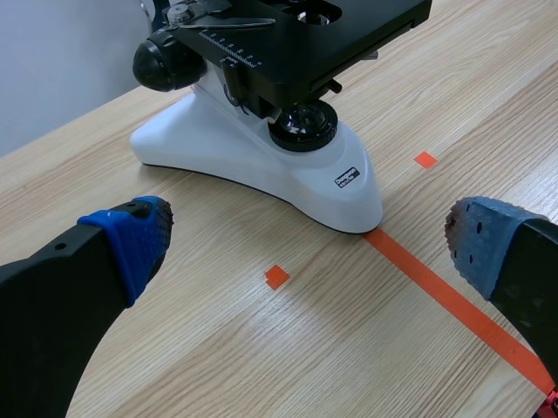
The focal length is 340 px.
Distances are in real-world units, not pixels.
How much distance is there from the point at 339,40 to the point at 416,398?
0.851 feet

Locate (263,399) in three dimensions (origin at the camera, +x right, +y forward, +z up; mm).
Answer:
(-14, 265, -143)

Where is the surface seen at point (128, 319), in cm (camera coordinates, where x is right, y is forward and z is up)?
(-14.1, 31.3, -9.6)

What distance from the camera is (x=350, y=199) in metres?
0.304

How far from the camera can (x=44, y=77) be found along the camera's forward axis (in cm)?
111.8

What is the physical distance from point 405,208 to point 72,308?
32.6cm

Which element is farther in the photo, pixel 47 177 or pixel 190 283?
pixel 47 177

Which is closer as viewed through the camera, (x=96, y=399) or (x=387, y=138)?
(x=96, y=399)

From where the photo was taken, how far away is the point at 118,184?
0.411 metres

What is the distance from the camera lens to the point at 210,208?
0.376 metres

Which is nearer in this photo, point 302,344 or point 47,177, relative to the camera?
point 302,344

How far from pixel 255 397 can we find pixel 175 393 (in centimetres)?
6.5

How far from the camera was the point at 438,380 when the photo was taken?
25.9 centimetres

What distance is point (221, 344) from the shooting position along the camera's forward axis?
29.2 centimetres

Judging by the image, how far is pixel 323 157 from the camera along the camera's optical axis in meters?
0.310

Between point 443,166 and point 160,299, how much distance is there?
0.325 meters

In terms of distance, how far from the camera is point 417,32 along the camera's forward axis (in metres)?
0.533

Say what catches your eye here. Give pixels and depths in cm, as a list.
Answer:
- microscope (270,131): 31.1 cm
